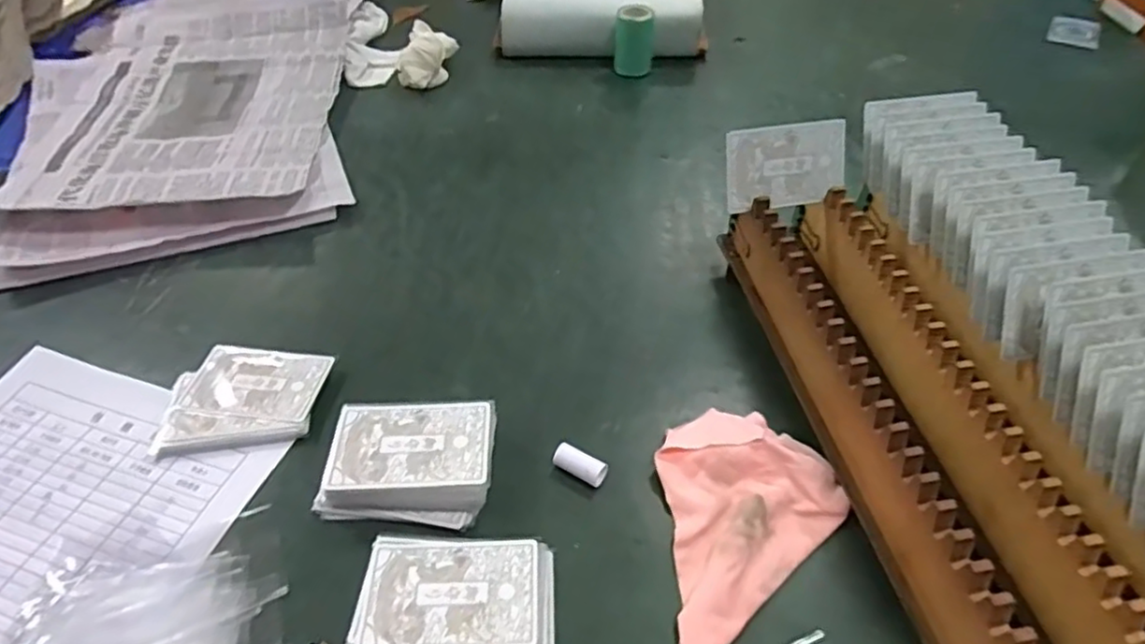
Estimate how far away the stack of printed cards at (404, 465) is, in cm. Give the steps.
Edges: (323, 468), (490, 467)
Physical size ≈ 9.5 cm
Size in pixels = √((490 - 323)² + (468 - 467)²) = 167 px
Focal length ≈ 660 px
Depth = focal length · physical size / size in pixels = 660 · 9.5 / 167 = 37.5 cm
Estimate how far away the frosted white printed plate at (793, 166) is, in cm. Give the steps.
Edges: (726, 173), (845, 159)
Physical size ≈ 8.1 cm
Size in pixels = √((845 - 726)² + (173 - 159)²) = 120 px
Depth = focal length · physical size / size in pixels = 660 · 8.1 / 120 = 44.5 cm
